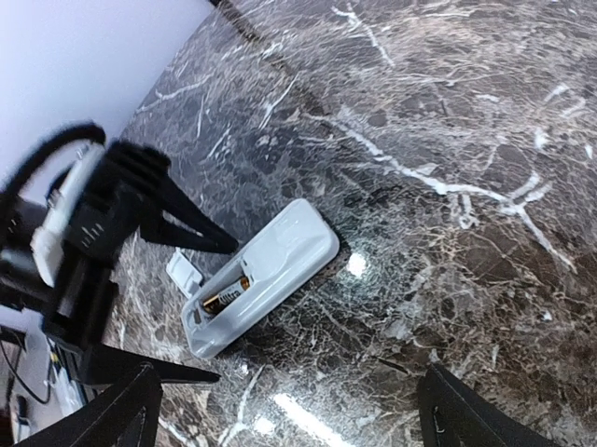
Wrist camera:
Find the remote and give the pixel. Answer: (271,265)
